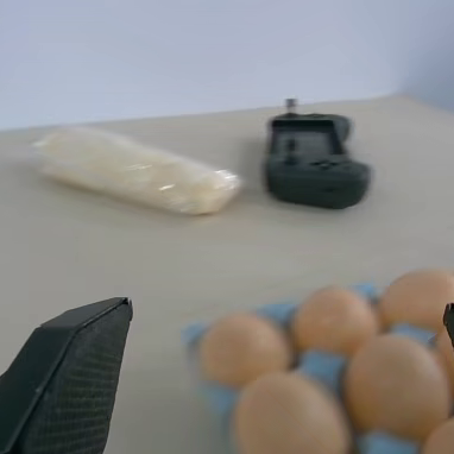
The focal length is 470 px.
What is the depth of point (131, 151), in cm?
37.2
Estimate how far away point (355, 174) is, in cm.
39.2
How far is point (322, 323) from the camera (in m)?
0.194
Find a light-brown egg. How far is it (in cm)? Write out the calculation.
Position in the image: (397, 392)
Edge pixels: (345, 378), (451, 394)
Size in pixels = √((451 - 345)² + (394 - 378)²) = 107 px
Actual size ≈ 3.9 cm
Distance from the camera = focal length × actual size / size in pixels = 470 × 3.9 / 107 = 17.1 cm
